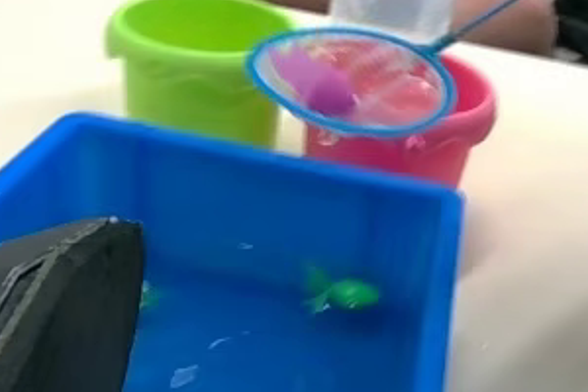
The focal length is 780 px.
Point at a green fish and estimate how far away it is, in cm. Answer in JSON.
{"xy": [349, 293], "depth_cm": 37.0}
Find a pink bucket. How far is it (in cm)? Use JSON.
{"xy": [432, 155], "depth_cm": 39.8}
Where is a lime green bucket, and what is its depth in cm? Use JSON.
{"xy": [193, 95], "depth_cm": 43.1}
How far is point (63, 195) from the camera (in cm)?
36.2
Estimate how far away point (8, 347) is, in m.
0.063
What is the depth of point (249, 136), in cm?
44.8
